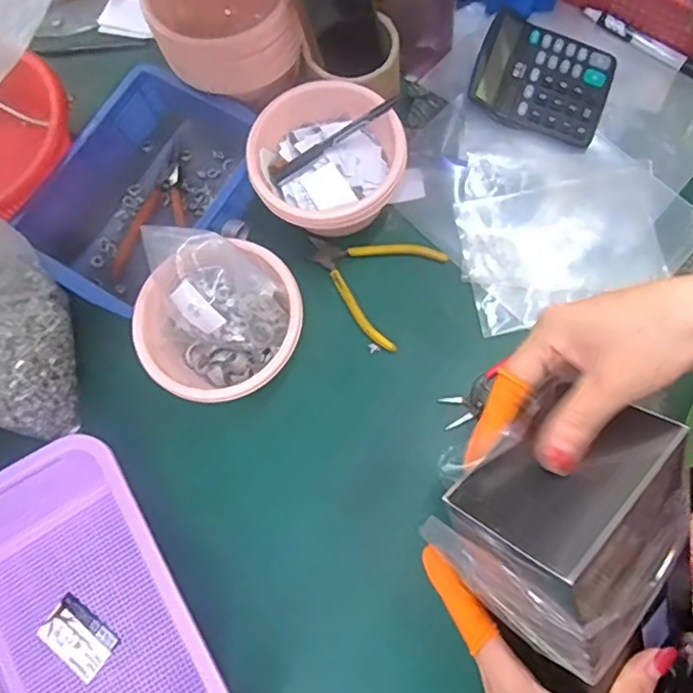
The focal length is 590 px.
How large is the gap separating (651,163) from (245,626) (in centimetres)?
63.1

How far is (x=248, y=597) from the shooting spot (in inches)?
22.33

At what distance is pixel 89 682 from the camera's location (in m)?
0.553

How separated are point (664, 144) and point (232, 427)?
0.565 metres

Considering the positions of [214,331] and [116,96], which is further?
[116,96]

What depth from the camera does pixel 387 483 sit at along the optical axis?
0.625m

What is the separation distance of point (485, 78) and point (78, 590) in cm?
65.3

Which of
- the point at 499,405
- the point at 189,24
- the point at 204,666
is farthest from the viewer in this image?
the point at 189,24

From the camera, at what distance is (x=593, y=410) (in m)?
0.278

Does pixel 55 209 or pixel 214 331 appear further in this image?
pixel 55 209

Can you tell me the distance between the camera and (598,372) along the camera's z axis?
0.280m

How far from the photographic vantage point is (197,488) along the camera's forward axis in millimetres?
593

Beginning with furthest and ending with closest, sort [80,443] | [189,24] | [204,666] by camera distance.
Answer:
1. [189,24]
2. [80,443]
3. [204,666]

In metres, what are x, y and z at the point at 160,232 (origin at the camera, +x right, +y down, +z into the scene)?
(-0.165, -0.101, 0.530)

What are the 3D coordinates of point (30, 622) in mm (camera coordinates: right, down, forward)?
(-287, 251, 567)

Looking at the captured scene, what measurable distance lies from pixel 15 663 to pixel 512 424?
52.1cm

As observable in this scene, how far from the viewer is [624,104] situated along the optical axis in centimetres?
65.0

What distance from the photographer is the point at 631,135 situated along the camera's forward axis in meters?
0.640

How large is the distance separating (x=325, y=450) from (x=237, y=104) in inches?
14.85

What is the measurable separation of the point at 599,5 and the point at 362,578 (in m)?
0.696

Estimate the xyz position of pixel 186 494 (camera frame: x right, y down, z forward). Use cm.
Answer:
(-15.3, 14.3, 58.7)

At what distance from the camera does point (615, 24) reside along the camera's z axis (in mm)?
667
